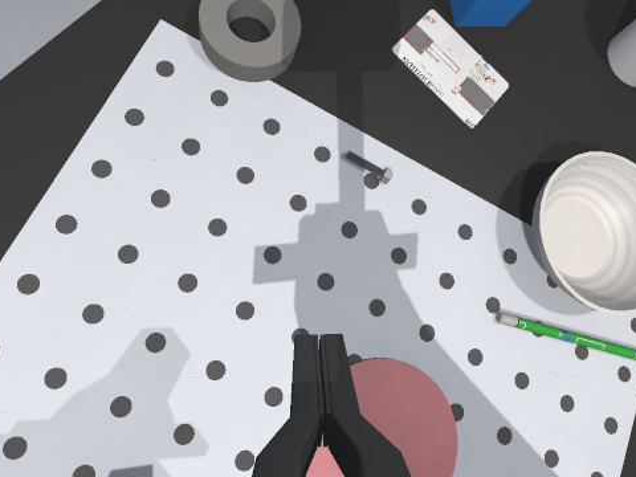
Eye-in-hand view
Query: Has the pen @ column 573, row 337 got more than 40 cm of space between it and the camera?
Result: Nope
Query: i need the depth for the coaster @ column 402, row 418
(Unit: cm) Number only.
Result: 27.2
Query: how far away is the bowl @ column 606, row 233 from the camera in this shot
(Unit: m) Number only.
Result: 0.333
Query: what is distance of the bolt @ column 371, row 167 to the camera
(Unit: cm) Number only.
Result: 29.1
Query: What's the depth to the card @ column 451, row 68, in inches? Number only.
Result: 12.9
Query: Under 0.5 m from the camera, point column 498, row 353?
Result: Yep
